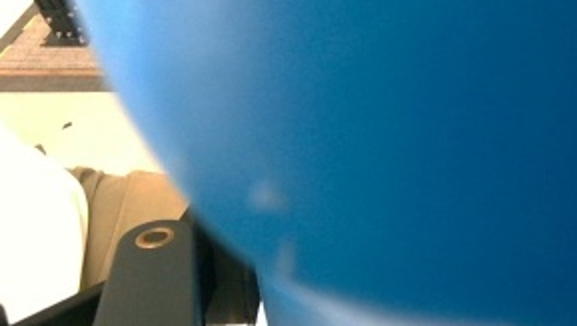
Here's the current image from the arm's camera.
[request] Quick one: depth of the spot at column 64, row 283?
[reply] ~385 mm
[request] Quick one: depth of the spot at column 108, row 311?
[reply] ~65 mm
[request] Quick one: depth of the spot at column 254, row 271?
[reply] ~87 mm
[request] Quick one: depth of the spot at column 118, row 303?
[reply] ~67 mm
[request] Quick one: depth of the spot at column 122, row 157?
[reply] ~1299 mm
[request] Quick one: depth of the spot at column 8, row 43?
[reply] ~1717 mm
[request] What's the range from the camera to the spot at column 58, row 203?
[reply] ~423 mm
